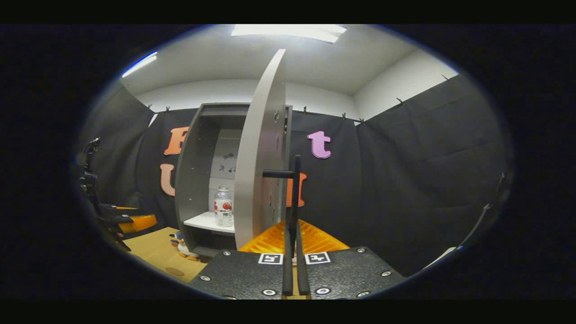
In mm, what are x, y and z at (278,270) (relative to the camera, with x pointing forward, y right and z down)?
(49, -5, 55)

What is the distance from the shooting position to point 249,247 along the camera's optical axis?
0.249 ft

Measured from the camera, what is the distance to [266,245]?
0.258 feet

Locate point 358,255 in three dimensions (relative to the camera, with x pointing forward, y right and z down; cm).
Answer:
(5.5, 3.6, 5.3)

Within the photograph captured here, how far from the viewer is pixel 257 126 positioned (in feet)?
0.364

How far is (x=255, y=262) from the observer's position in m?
0.055

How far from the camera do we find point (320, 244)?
0.080m

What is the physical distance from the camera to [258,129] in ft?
0.363

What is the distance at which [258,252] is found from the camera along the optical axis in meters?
0.071

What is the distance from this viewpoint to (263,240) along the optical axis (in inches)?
3.37

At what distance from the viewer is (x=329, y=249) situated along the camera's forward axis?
0.071 metres

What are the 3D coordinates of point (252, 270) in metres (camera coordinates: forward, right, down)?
(0.048, -0.017, 0.055)
